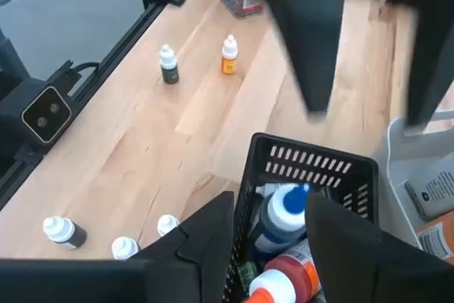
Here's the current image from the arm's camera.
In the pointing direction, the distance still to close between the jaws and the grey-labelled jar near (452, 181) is 5 inches.
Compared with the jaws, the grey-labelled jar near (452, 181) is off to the right.
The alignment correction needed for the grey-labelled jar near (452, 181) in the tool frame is 6 inches to the right and 2 inches down.
